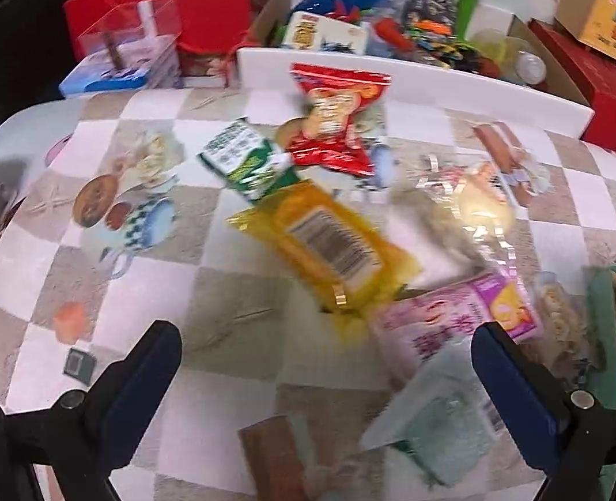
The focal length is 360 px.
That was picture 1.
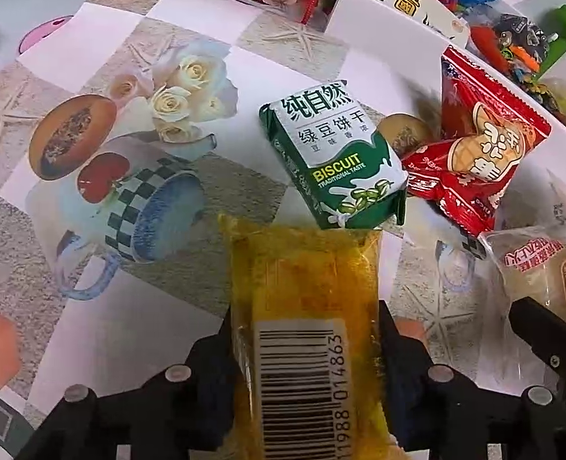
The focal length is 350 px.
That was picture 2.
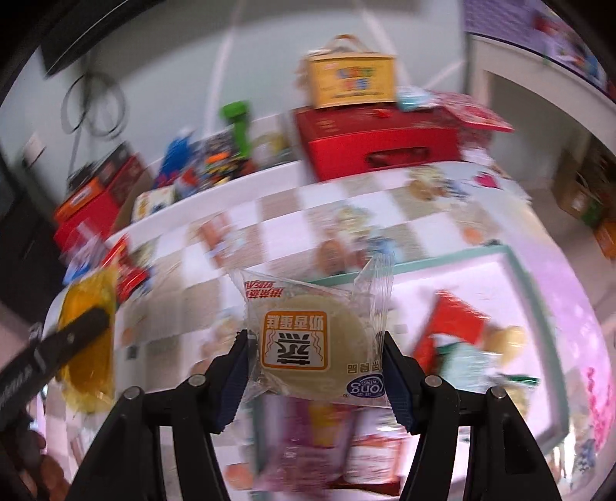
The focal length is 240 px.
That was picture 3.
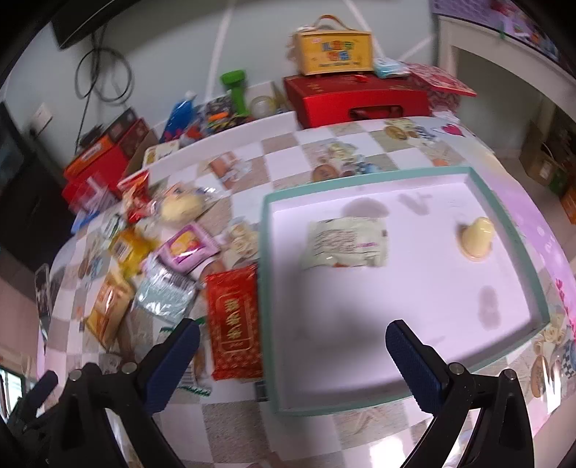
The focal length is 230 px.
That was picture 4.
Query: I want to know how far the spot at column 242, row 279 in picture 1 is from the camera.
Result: around 0.222 m
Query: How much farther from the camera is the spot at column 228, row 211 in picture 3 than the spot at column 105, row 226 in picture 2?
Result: 0.215 m
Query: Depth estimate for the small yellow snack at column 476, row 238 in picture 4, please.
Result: around 0.172 m
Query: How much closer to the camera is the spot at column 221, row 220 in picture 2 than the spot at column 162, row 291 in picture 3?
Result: 0.146 m
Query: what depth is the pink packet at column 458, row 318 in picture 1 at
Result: around 0.175 m
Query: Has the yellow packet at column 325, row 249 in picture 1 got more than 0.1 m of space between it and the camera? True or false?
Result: true
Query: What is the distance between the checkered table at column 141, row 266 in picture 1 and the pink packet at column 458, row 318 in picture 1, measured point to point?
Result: around 0.201 m
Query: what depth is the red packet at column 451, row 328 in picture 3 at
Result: around 0.190 m
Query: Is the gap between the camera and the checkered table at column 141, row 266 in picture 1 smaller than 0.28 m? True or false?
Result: true
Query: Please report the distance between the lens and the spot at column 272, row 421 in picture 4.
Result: around 0.146 m
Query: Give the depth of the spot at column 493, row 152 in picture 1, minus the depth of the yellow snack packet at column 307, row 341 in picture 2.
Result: 0.177 m
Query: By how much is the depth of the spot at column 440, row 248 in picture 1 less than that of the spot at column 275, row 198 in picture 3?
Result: 0.105 m
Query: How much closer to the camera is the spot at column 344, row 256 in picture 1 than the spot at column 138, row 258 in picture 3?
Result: 0.143 m
